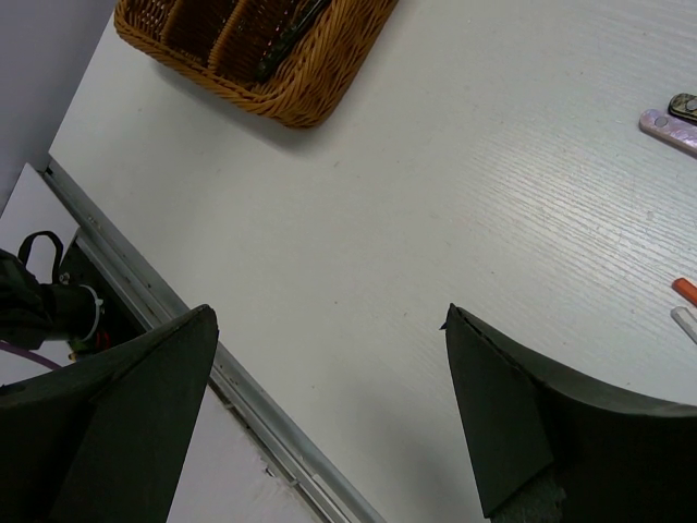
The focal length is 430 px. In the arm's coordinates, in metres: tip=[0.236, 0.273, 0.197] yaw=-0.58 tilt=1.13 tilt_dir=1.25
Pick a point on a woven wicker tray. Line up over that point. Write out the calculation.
Woven wicker tray: at (175, 32)
Spot straight below the gripper: (460, 331)
Error right in the image ≈ -0.254 m
Error up in the image ≈ 0.291 m
Image right, in the arm's axes = (cos(yaw), sin(yaw)) = (cos(-0.58), sin(-0.58)) = (0.836, -0.548)
Image up, in the arm's axes = (-sin(yaw), cos(yaw)) = (0.548, 0.836)
Move = error right * image right + error up * image up = -0.254 * (0.836, -0.548) + 0.291 * (0.548, 0.836) = (-0.053, 0.382) m
New position = tip + move = (0.236, 0.273) + (-0.053, 0.382) = (0.183, 0.655) m
Length of the move = sqrt((-0.053)^2 + 0.382^2) = 0.386 m
Lined up already (within 0.02 m)? 0.386 >= 0.02, so no
